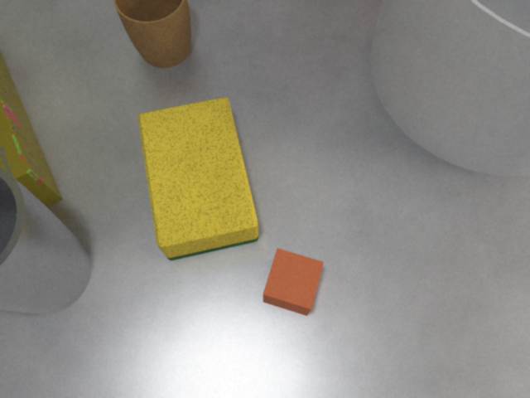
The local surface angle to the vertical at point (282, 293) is 90°.
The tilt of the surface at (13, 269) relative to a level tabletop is 89°.
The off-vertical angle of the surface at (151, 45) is 3°.
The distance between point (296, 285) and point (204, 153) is 3.8 inches.
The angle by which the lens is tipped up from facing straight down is 22°.
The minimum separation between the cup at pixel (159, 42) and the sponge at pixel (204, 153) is 2.0 inches.
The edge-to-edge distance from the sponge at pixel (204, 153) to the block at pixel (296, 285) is 0.7 inches.
